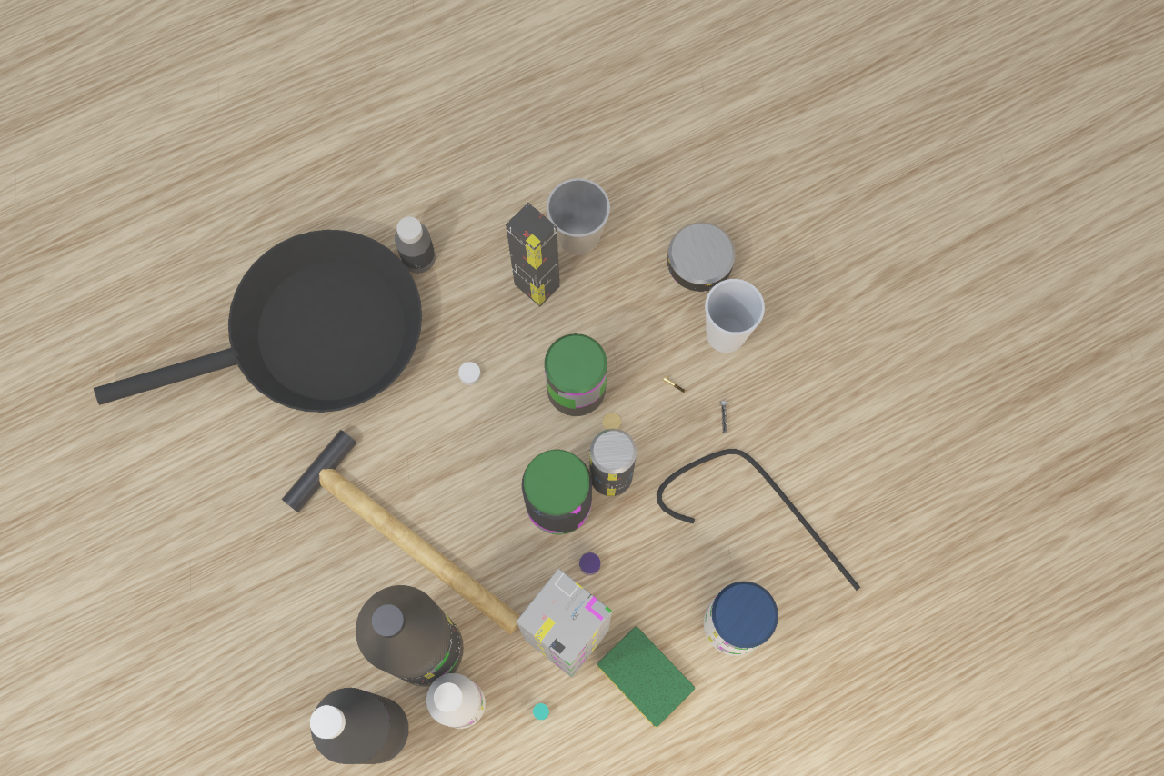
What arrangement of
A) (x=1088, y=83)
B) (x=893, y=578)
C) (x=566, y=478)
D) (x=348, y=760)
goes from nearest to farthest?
1. (x=348, y=760)
2. (x=566, y=478)
3. (x=893, y=578)
4. (x=1088, y=83)

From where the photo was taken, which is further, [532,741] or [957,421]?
[957,421]

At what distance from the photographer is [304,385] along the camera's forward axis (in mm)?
1604

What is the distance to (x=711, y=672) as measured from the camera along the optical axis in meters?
1.507

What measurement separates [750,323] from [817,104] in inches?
13.56

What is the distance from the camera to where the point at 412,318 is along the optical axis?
5.267 ft

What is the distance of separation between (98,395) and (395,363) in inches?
13.92

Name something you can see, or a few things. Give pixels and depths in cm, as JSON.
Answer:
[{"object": "box", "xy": [565, 622], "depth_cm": 131.1}]

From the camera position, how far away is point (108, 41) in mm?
1747

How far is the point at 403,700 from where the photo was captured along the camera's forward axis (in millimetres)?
1499

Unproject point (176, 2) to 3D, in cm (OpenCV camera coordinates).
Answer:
(-55.8, -53.1, 176.4)

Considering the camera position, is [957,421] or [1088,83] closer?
[957,421]

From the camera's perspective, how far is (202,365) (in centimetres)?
156.2

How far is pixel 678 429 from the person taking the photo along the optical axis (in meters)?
1.591

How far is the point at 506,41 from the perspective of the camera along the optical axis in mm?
1745

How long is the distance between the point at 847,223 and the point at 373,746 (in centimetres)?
88.5

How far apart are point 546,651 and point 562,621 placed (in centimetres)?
9.5

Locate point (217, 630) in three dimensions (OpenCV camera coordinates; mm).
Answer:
(-433, 288, 1523)
